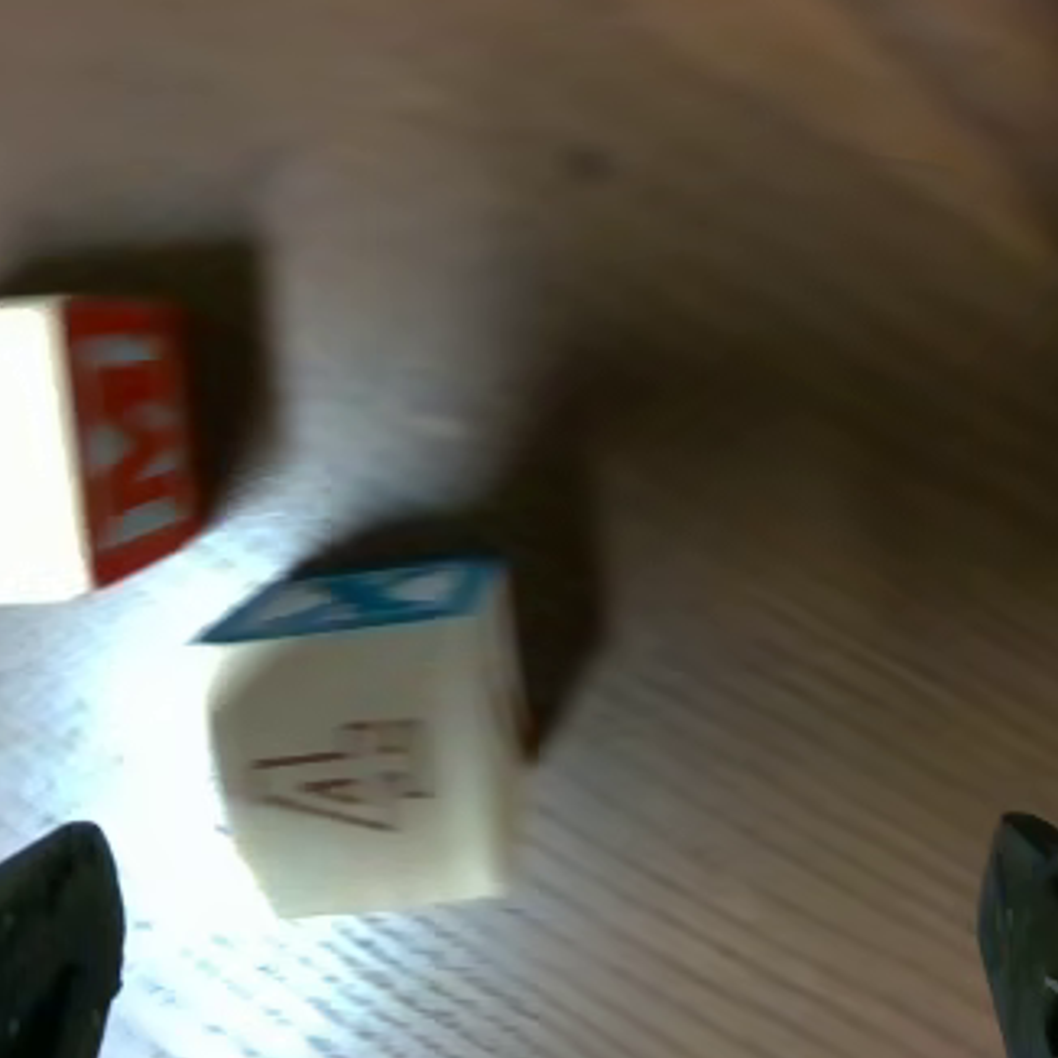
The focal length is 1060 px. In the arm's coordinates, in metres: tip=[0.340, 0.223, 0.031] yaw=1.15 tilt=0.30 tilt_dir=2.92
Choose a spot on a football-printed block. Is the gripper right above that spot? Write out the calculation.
Football-printed block: pixel (361, 692)
Where the gripper would land: (549, 753)
Error right in the picture ~ -0.016 m
Error up in the picture ~ 0.017 m
Picture right, in the arm's axes = (cos(yaw), sin(yaw)) = (cos(1.15), sin(1.15)) = (0.408, 0.913)
Picture up, in the arm's axes = (-sin(yaw), cos(yaw)) = (-0.913, 0.408)
Move = error right * picture right + error up * picture up = -0.016 * (0.408, 0.913) + 0.017 * (-0.913, 0.408) = (-0.022, -0.008) m
Goal = tip + move = (0.340, 0.223) + (-0.022, -0.008) = (0.318, 0.215) m
Distance to move = sqrt((-0.022)**2 + (-0.008)**2) = 0.023 m
Lined up (within 0.02 m)? 0.023 >= 0.02, so no
